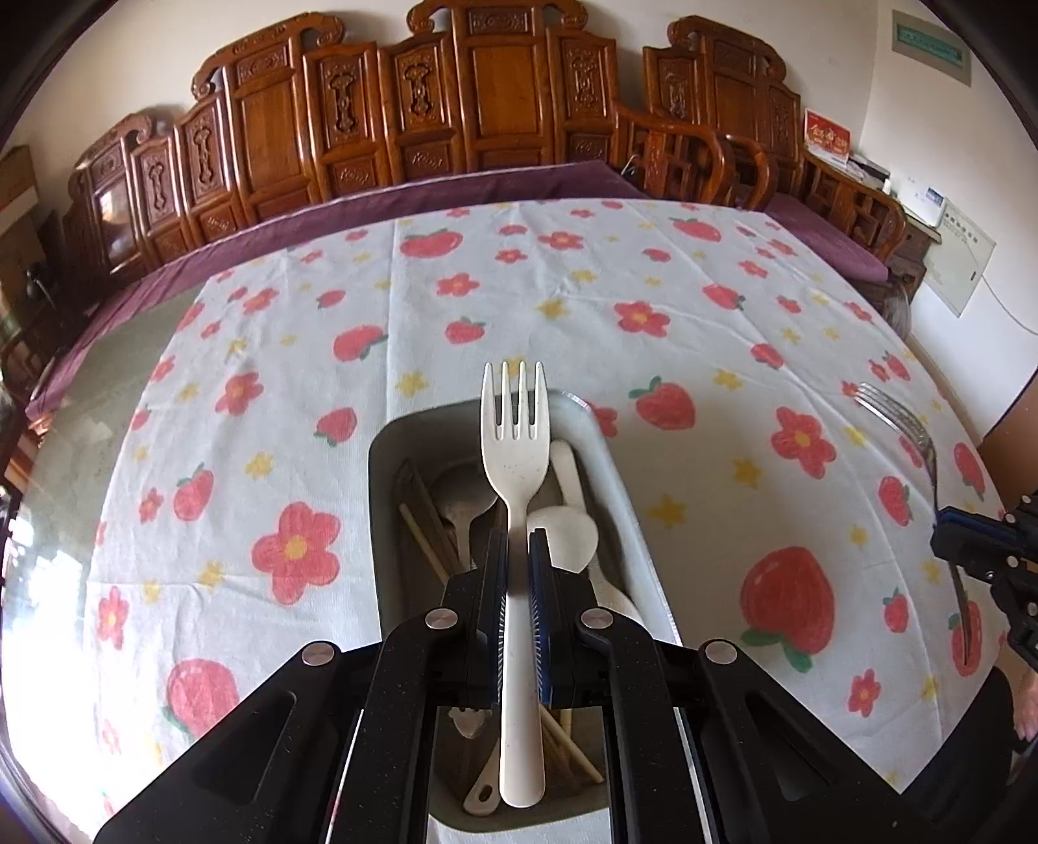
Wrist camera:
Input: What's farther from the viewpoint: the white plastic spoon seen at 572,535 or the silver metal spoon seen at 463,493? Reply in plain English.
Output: The silver metal spoon is further away.
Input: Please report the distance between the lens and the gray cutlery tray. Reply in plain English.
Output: Somewhere near 0.235m.
